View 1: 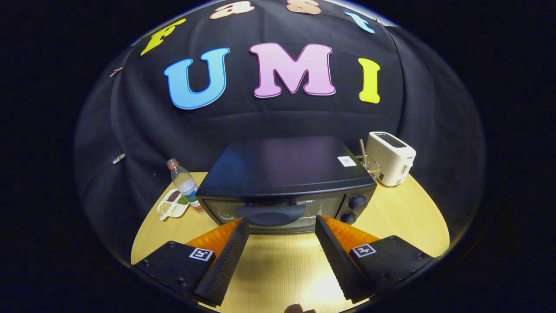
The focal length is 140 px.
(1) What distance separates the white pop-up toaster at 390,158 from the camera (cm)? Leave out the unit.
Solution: 36.7
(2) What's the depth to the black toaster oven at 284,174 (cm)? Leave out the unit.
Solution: 23.9
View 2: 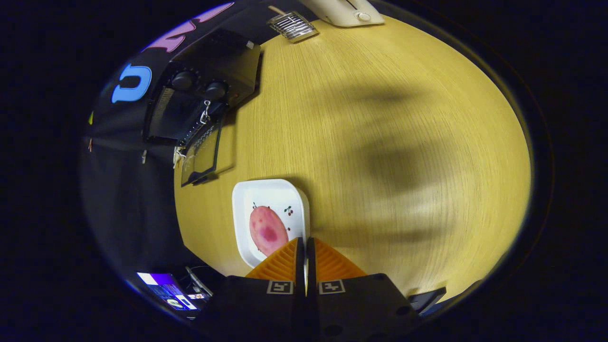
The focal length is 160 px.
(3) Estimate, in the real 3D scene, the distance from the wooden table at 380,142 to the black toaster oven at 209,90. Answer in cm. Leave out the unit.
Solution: 24.7
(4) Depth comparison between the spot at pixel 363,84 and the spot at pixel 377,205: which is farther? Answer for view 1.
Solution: spot at pixel 363,84
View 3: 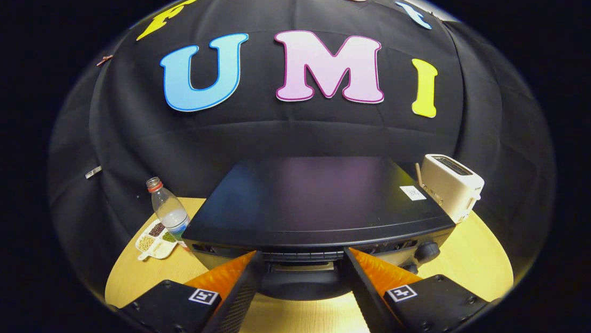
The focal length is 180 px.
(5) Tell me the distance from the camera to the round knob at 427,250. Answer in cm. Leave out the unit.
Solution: 13.9
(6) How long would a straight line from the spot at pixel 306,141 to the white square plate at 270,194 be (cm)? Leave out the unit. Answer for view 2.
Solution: 8.8
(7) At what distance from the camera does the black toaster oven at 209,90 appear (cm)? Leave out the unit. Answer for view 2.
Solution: 16.2
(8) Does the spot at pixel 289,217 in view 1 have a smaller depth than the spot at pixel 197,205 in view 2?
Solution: Yes.
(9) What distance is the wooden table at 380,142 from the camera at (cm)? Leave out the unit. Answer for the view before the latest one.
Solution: 13.8
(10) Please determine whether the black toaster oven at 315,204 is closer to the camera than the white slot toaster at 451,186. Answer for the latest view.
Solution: Yes.
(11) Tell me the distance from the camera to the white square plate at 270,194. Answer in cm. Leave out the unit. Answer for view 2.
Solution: 19.2
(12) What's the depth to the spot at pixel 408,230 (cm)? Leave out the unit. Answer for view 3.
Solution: 14.3
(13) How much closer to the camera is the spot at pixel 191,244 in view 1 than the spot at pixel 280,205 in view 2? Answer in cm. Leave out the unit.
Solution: 10.7
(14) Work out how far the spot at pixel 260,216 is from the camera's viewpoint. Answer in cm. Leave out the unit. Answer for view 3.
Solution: 18.2
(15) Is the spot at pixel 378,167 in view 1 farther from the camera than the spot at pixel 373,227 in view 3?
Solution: Yes.
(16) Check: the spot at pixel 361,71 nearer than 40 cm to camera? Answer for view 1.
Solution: No.
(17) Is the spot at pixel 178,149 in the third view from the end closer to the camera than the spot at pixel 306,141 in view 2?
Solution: No.
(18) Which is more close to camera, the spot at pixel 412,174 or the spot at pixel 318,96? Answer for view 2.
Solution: spot at pixel 412,174
